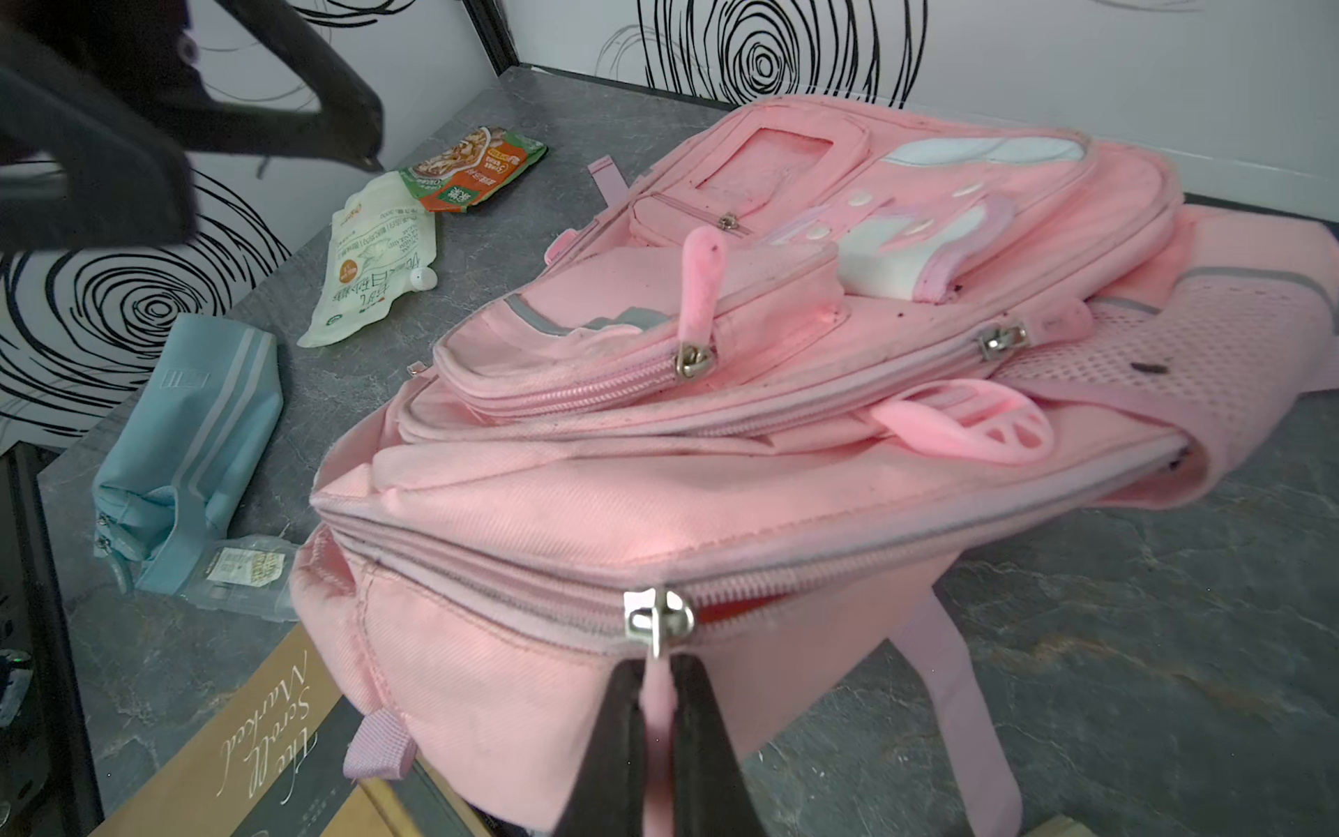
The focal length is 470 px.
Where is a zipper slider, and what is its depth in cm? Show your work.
Pixel: (657, 617)
Opposite edges: (624, 624), (695, 621)
Size in pixels = sqrt((695 - 624)**2 + (624 - 621)**2) = 71 px
True size ~ 1.3 cm
Distance = focal length * true size / size in pixels = 470 * 1.3 / 71 = 8.6 cm
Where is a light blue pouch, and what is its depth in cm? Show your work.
Pixel: (174, 475)
Opposite edges: (123, 590), (241, 324)
Size in pixels = sqrt((241 - 123)**2 + (590 - 324)**2) = 291 px
True size ~ 23.5 cm
Distance = focal length * true size / size in pixels = 470 * 23.5 / 291 = 38.0 cm
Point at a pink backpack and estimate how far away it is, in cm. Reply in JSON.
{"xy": [699, 455], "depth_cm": 11.5}
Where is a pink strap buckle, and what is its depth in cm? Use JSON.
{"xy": [964, 416], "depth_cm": 12.2}
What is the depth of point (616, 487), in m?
0.10
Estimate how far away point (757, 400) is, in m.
0.12
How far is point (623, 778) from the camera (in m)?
0.06
